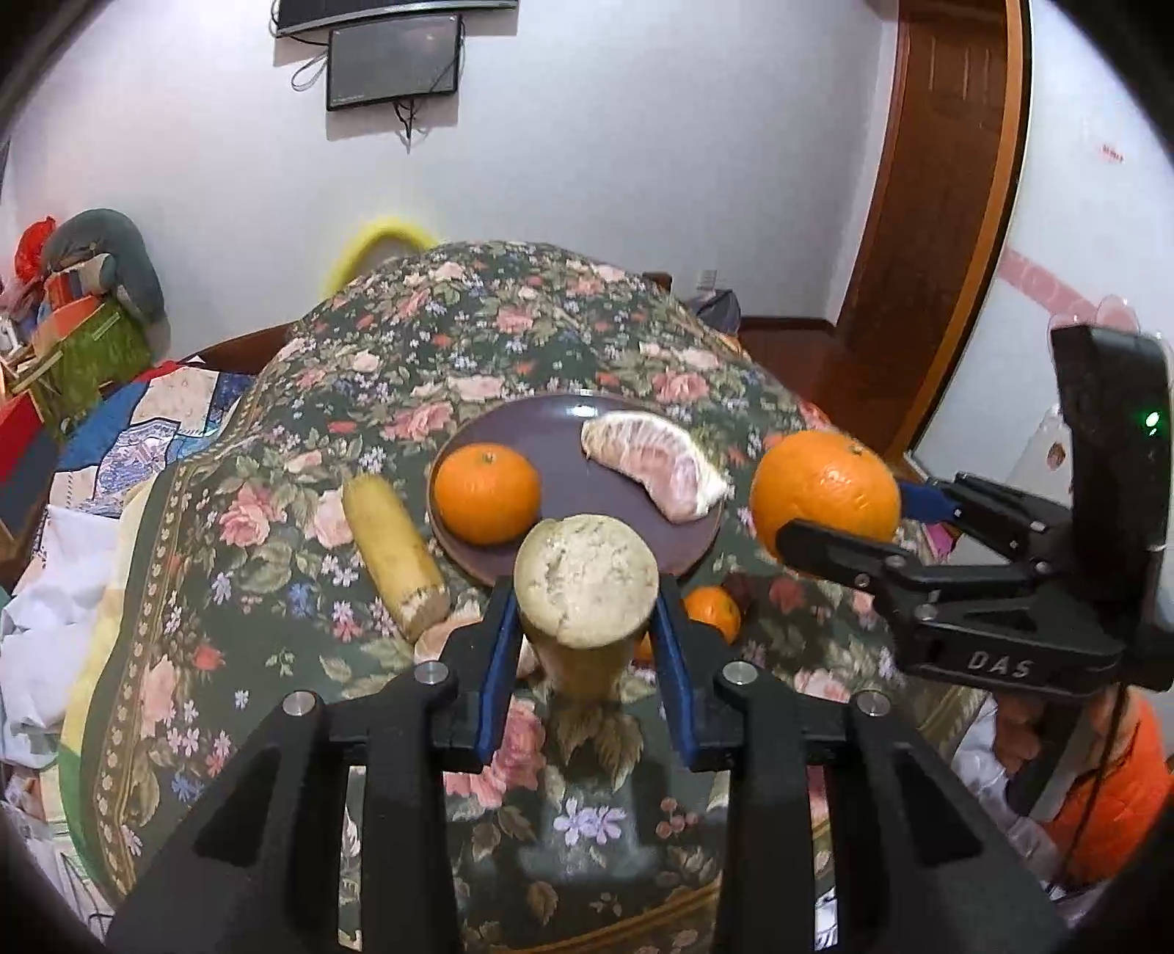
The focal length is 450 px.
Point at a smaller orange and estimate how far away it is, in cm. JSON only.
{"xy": [486, 492], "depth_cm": 24.6}
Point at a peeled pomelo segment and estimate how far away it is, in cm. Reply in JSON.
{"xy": [642, 445], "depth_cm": 31.5}
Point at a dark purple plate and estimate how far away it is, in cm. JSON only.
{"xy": [540, 425], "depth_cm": 35.0}
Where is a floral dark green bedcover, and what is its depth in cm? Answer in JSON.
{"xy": [585, 842], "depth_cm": 13.7}
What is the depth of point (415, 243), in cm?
124.9
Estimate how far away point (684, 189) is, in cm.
144.3
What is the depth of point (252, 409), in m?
0.445
